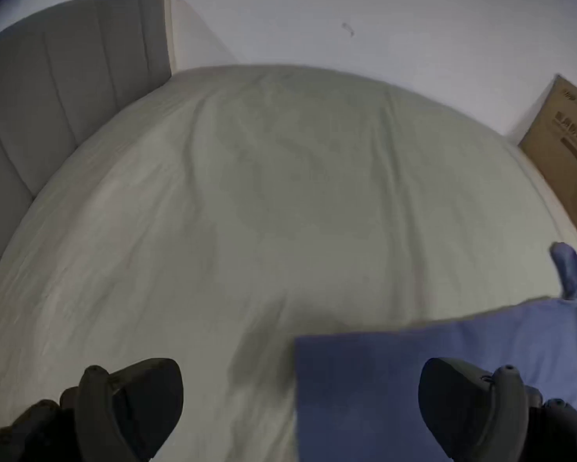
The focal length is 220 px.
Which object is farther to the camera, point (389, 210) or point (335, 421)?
point (389, 210)

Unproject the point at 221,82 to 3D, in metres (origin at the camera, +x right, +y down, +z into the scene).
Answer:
(-0.164, -0.364, 0.457)

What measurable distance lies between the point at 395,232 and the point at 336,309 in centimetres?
9.4

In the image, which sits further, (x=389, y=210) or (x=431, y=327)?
(x=389, y=210)

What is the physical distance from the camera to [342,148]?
0.880ft

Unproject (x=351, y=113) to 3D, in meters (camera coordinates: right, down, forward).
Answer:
(0.108, -0.213, 0.356)

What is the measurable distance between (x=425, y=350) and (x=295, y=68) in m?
0.766

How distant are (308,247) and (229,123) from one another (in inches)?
9.42

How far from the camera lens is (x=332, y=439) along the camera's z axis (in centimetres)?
8.6

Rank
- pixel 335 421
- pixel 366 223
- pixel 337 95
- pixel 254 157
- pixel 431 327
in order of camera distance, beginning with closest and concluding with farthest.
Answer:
pixel 335 421, pixel 431 327, pixel 366 223, pixel 254 157, pixel 337 95

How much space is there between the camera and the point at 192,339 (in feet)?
0.397

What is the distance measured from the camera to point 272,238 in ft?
0.568

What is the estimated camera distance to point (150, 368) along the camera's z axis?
6.1 centimetres

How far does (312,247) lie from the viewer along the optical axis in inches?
6.68

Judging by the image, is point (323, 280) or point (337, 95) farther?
point (337, 95)

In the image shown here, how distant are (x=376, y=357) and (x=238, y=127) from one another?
312mm

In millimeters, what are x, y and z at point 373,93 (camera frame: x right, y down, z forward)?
(213, -366, 486)

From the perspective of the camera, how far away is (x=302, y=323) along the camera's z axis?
0.132 meters

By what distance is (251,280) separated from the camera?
150 mm

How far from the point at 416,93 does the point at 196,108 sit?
2.364 ft

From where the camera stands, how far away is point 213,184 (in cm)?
21.1

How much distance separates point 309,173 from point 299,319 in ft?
0.496

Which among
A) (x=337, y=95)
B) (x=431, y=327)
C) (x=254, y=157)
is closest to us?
(x=431, y=327)
